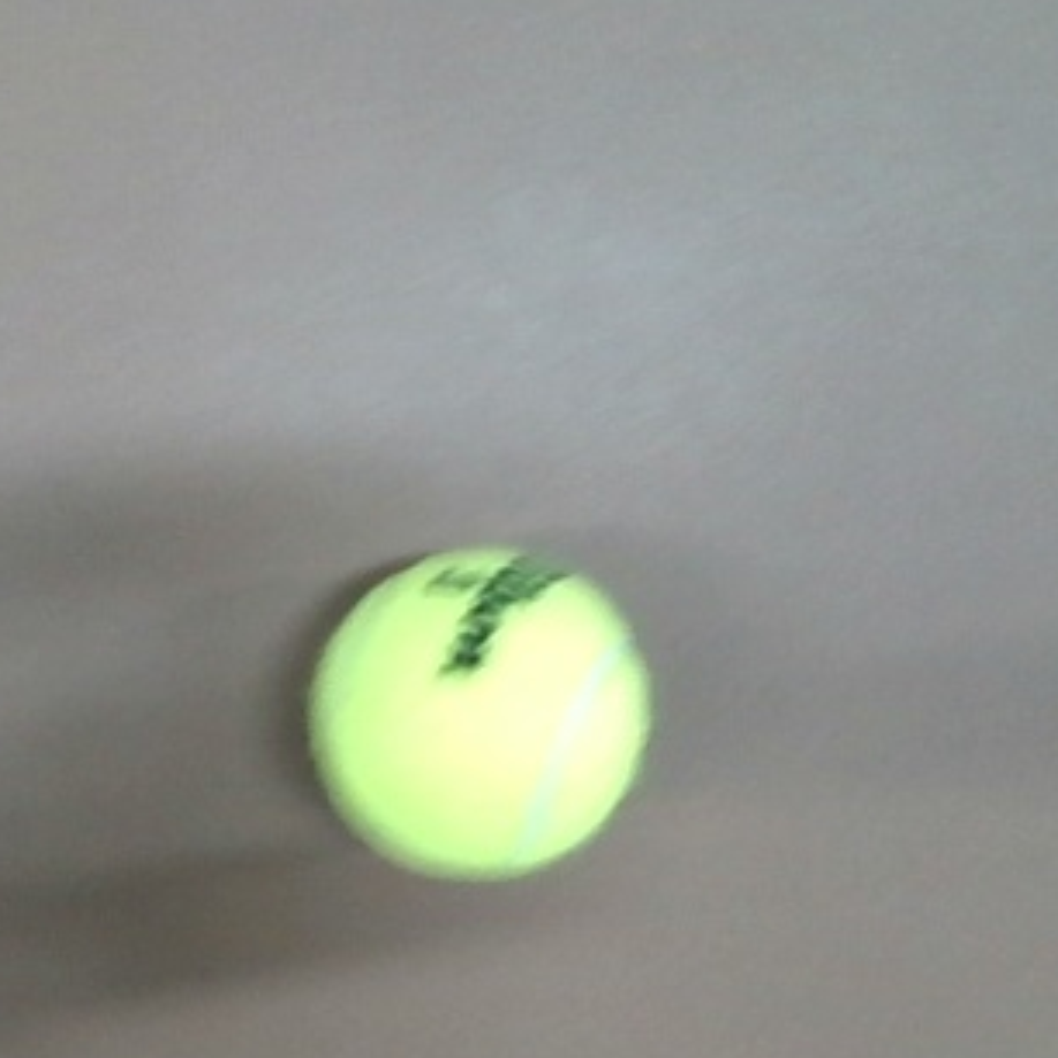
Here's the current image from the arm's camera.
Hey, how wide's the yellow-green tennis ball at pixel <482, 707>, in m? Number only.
0.068

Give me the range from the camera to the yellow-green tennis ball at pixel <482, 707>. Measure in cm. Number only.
26.0

